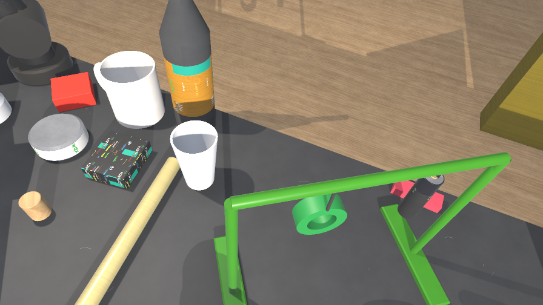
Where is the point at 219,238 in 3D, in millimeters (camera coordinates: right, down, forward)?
(-76, 127, 502)

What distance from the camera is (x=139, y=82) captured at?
0.565 metres

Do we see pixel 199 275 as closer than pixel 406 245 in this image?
Yes

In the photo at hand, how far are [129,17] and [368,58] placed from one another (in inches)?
55.92

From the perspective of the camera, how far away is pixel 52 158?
22.33 inches

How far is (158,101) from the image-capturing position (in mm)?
629

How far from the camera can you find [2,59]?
0.730 meters

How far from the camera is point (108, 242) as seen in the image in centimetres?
49.6

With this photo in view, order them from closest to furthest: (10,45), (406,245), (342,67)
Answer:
(406,245) < (10,45) < (342,67)

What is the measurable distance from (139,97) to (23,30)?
0.249 meters

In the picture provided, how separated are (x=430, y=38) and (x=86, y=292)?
2300mm

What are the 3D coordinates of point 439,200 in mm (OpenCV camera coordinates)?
(281, 80, 572)

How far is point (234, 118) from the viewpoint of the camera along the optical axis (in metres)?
0.674

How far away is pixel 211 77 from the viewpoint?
1.915 feet

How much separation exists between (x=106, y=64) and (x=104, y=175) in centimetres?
20.1

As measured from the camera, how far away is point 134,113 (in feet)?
1.993

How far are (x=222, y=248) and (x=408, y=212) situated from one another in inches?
10.24

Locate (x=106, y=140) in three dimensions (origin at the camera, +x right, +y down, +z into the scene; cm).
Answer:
(-27.9, -2.0, 57.8)

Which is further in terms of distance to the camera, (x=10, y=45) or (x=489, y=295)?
(x=10, y=45)

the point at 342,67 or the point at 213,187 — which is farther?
the point at 342,67

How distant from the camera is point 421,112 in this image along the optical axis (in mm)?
1706

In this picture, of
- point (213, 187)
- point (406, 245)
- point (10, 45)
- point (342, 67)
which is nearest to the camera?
point (406, 245)

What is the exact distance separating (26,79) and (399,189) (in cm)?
73.2
